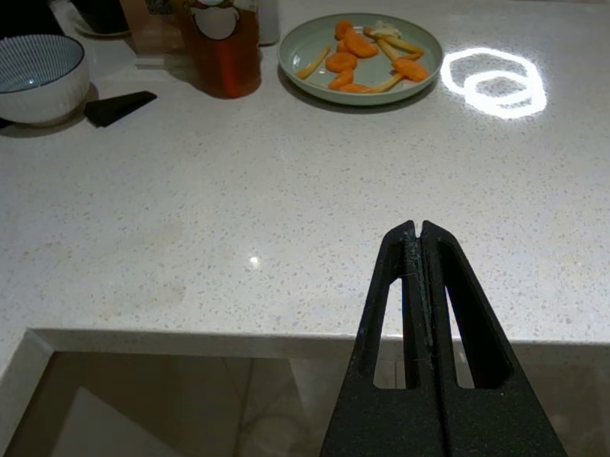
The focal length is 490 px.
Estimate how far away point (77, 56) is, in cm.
50.7
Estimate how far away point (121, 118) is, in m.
0.528
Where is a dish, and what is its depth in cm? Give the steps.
Location: (307, 40)
Endpoints: (279, 59), (441, 59)
Apparent size = 441 - 279 = 162 px
Real size ≈ 19.8 cm
Depth = focal length * real size / apparent size = 490 * 19.8 / 162 = 59.9 cm
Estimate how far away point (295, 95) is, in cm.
56.7
